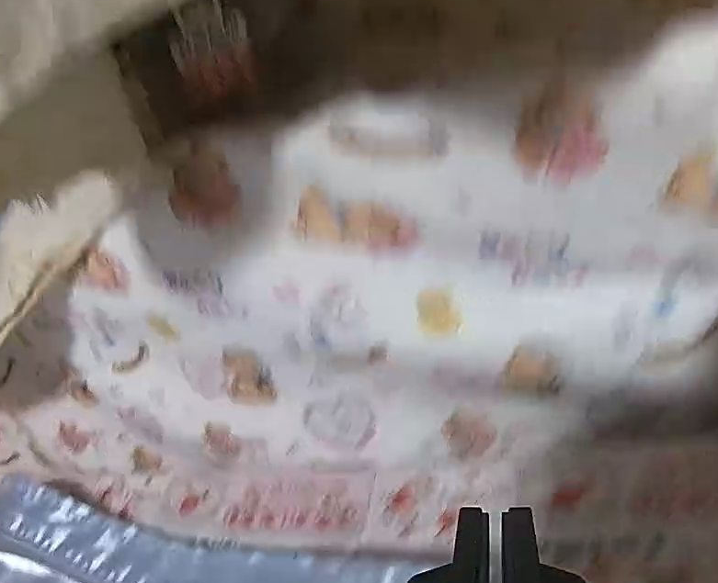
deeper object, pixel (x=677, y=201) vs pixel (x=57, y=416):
pixel (x=57, y=416)
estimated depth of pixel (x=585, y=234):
18 cm
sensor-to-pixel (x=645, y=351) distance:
19 cm
